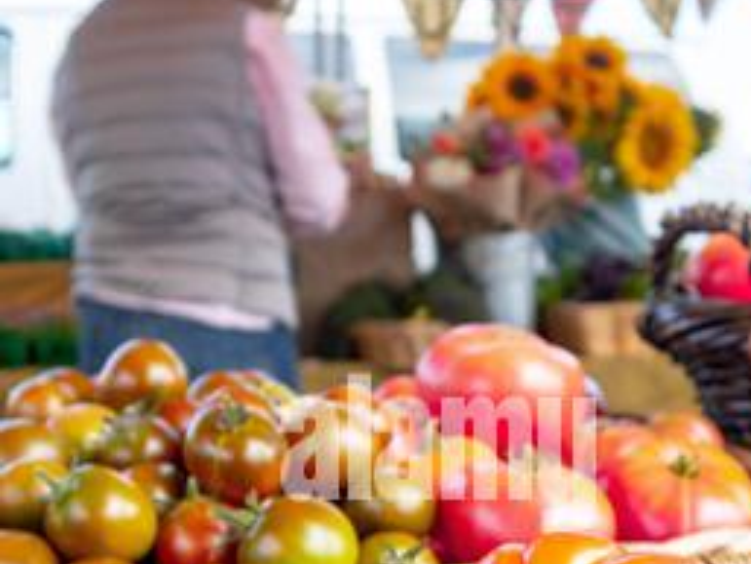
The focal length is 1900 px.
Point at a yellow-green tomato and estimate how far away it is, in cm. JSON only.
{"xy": [296, 545], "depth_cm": 74.0}
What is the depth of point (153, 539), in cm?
76.6
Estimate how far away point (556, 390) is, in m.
0.850
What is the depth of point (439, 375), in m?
0.866
